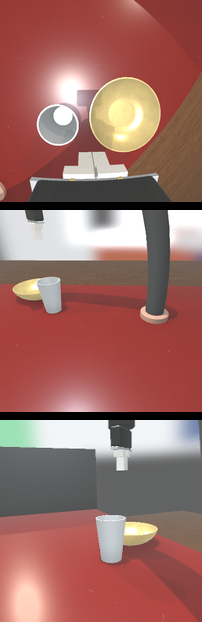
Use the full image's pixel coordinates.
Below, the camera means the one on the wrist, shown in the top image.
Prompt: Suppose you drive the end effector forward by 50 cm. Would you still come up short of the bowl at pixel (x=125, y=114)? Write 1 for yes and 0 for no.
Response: 0

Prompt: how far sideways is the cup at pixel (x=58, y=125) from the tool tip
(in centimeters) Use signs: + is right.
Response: -7.0

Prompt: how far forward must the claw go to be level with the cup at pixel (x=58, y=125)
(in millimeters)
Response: 215

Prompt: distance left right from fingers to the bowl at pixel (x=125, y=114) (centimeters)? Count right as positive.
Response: +10.2

